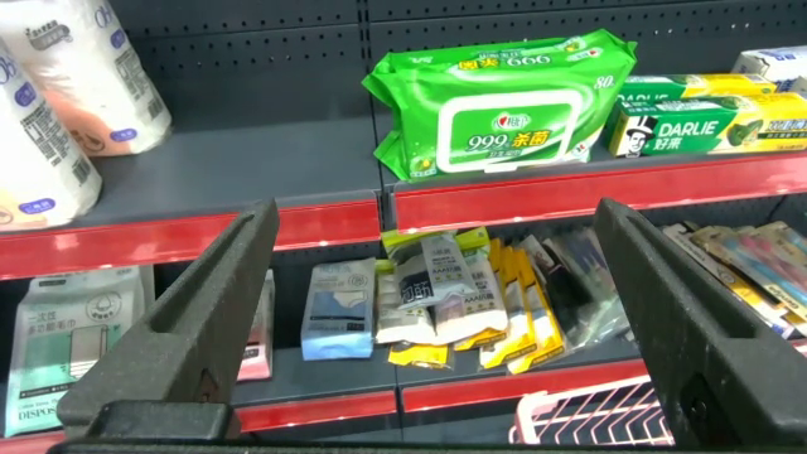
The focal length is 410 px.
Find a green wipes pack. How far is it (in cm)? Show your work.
Location: (498, 107)
Opposite edges: (395, 117), (617, 93)
Size in pixels = √((617 - 395)² + (117 - 93)²) = 223 px
True size ≈ 18.8 cm
Depth = focal length × true size / size in pixels = 410 × 18.8 / 223 = 34.6 cm
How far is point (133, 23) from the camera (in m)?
0.510
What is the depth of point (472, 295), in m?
0.737
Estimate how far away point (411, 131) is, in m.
0.334
